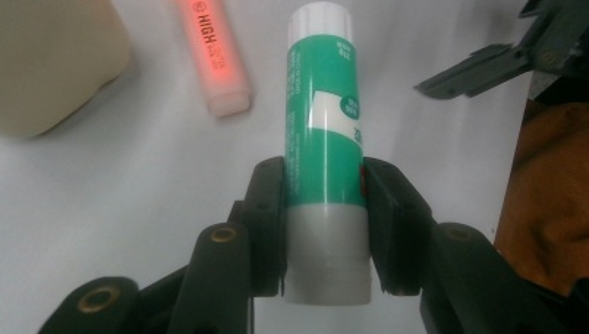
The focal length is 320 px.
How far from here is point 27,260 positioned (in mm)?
148

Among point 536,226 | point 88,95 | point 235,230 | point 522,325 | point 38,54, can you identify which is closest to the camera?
point 522,325

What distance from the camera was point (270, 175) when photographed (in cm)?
8.6

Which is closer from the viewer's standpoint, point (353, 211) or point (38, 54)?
point (353, 211)

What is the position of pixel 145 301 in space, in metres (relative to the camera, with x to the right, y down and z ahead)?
(-0.029, 0.026, 0.062)

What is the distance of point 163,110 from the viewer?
0.574 ft

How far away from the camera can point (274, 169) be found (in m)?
0.089

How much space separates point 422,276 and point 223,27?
165mm

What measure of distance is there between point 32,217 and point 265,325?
0.409ft

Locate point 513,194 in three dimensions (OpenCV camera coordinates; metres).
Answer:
(0.192, 0.024, 0.277)

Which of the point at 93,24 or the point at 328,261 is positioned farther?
the point at 93,24

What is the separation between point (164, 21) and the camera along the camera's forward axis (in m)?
0.189

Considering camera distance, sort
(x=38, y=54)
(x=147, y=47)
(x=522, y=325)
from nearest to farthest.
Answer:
(x=522, y=325)
(x=38, y=54)
(x=147, y=47)

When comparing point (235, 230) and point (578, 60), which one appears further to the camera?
point (578, 60)

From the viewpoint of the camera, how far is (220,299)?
0.168 feet

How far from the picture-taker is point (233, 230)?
2.68 inches

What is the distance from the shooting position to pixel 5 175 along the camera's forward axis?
0.155 m

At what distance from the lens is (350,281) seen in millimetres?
73

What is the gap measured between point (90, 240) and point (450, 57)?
0.239 meters

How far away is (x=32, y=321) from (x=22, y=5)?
0.132 m

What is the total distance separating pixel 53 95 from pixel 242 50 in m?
0.100

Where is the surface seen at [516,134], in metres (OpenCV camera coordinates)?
(0.144, -0.021, 0.204)

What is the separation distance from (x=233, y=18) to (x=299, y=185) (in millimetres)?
157
